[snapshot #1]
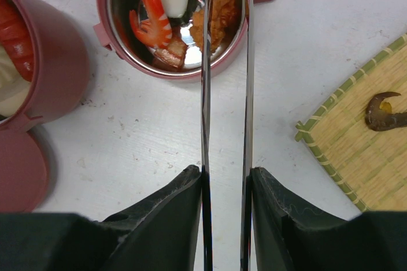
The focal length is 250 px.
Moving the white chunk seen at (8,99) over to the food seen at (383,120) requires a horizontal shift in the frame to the right.
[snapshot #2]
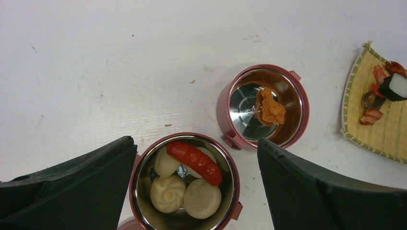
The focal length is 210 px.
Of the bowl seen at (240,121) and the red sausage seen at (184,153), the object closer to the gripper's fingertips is the red sausage.
